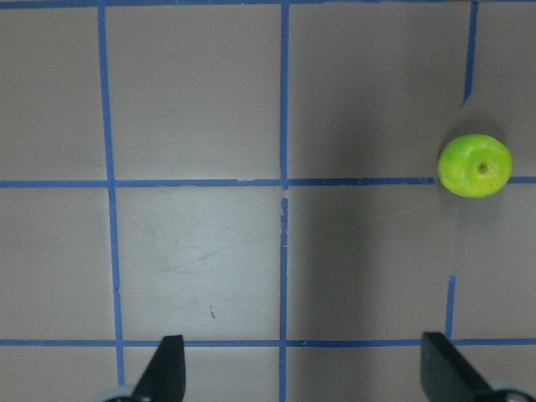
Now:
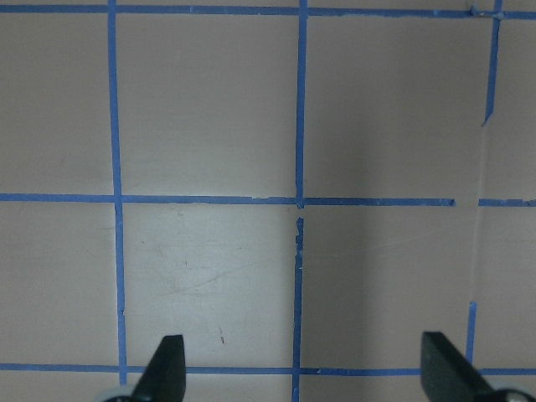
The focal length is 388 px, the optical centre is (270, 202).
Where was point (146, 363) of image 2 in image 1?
[142, 337]
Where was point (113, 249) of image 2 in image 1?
[107, 231]
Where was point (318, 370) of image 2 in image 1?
[304, 342]
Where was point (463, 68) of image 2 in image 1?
[440, 50]
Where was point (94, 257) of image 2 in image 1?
[89, 239]
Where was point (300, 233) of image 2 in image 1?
[285, 213]
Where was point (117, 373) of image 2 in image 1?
[114, 347]
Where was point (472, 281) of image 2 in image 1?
[451, 257]
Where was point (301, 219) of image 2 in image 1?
[285, 200]
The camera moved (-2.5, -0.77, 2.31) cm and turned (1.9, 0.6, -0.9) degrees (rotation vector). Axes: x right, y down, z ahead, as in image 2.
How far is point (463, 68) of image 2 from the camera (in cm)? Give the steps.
Same point in image 1: (440, 50)
Lens distortion: small
With the camera's turn undone = (440, 50) rotated by (-1.9, -0.6, 0.9) degrees = (435, 68)
Shift in x = 435 − 463 = -28 px
Pixels from centre = 435 − 270 = 165 px
Depth = (focal length × move right − pixels from centre × move ahead) ÷ shift = (388 × (-2.5) − 165 × 2.31) ÷ (-28) = (-970 − 381.15) ÷ (-28) = -1351.15 ÷ (-28) = 48.3 cm
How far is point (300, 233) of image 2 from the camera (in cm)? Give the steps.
Same point in image 1: (285, 213)
Lens distortion: small
With the camera's turn undone = (285, 213) rotated by (-1.9, -0.6, 0.9) degrees = (281, 226)
Shift in x = 281 − 300 = -19 px
Pixels from centre = 281 − 270 = 11 px
Depth = (focal length × move right − pixels from centre × move ahead) ÷ shift = (388 × (-2.5) − 11 × 2.31) ÷ (-19) = (-970 − 25.41) ÷ (-19) = -995.41 ÷ (-19) = 52.4 cm
